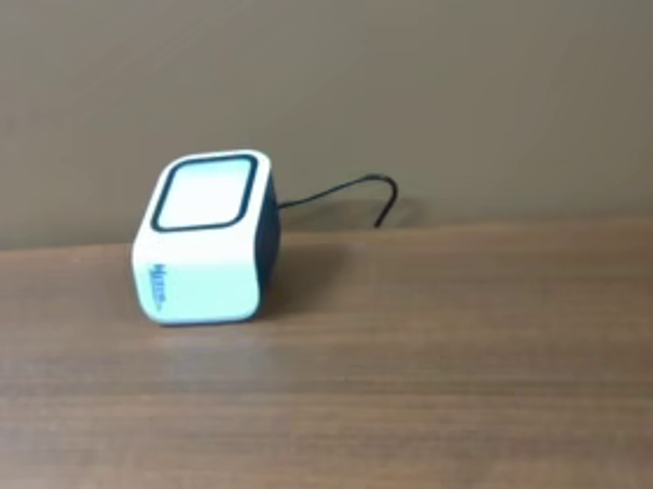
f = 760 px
From this vantage point, how far off is the spot at (235, 209)?

around 0.537 meters

I need to know which is nearer the camera, the spot at (476, 97) or the spot at (633, 384).

the spot at (633, 384)

Need depth of the spot at (200, 15) from the camera.

around 0.614 meters

camera to the spot at (50, 354) distance pls

around 0.534 meters

How far from the camera would you say the spot at (462, 464) is?

around 0.365 meters

how far between the spot at (200, 15) and the spot at (235, 209)

around 0.181 meters

What's the depth of the spot at (499, 225) in this frame?

around 0.605 meters

what is distance between the spot at (462, 464) and the spot at (476, 97)

around 0.325 meters

